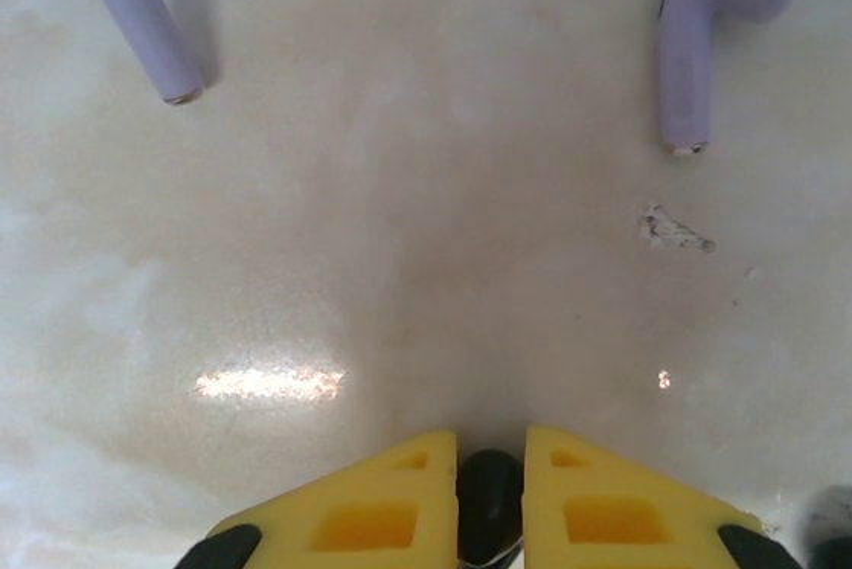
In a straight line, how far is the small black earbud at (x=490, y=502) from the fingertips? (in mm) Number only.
8

